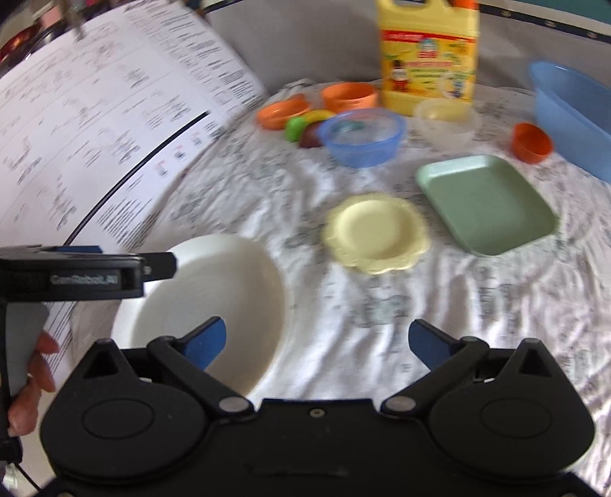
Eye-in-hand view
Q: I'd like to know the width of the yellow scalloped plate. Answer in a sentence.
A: Measured across, the yellow scalloped plate comes to 10.2 cm.
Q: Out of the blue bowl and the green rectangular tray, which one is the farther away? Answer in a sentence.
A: Given the blue bowl and the green rectangular tray, the farther one from the lens is the blue bowl.
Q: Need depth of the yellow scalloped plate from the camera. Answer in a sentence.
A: Along the camera's viewing axis, the yellow scalloped plate is 26.6 cm out.
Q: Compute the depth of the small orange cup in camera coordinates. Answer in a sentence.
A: The distance from the camera to the small orange cup is 29.9 cm.
